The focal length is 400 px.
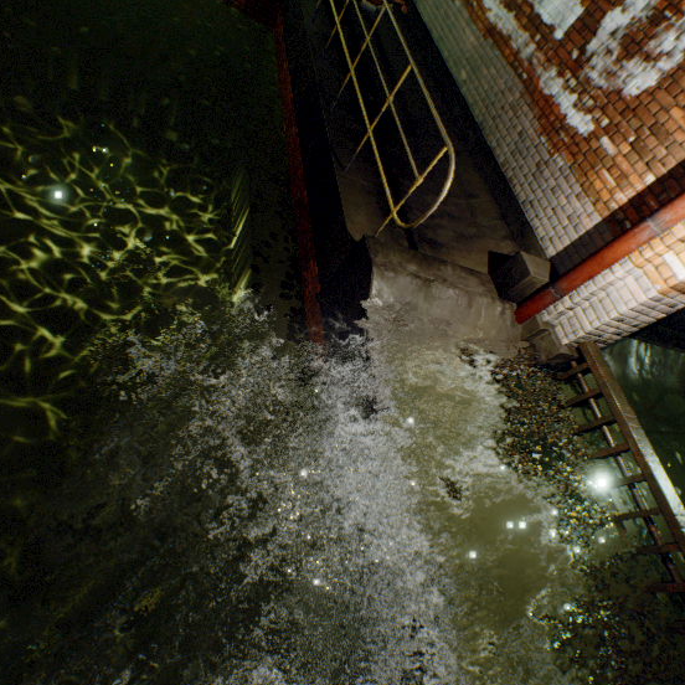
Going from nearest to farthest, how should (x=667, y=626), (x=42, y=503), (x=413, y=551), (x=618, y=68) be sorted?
(x=413, y=551) < (x=667, y=626) < (x=618, y=68) < (x=42, y=503)

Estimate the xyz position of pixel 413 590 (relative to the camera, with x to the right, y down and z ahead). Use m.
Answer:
(0.55, 1.88, 3.05)

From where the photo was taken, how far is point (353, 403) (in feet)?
11.5

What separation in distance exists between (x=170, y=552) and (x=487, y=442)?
4987 millimetres

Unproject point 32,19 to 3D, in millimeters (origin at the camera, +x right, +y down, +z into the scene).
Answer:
(-6035, -6308, 7746)

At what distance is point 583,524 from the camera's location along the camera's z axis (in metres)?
3.98

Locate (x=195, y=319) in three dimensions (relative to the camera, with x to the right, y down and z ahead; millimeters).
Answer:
(-2957, -465, 8043)

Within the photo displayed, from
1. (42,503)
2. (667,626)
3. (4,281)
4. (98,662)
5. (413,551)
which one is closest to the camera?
(413,551)

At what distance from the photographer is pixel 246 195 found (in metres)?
8.43

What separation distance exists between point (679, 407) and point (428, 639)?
5.99 meters

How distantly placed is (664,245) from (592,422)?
1881mm

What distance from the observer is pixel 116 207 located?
351 inches

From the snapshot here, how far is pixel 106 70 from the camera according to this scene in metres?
8.65

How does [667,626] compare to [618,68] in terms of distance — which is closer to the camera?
[667,626]

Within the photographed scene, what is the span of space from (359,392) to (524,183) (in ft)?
12.1

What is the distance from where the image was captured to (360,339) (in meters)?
3.55

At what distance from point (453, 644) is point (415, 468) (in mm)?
1265

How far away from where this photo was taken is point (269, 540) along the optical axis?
539 cm

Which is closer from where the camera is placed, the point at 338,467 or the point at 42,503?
the point at 338,467

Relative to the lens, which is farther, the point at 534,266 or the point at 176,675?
the point at 176,675

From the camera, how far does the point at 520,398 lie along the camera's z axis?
4265 millimetres

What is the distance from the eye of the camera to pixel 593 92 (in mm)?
4391

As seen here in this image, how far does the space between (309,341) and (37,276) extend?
5833 millimetres
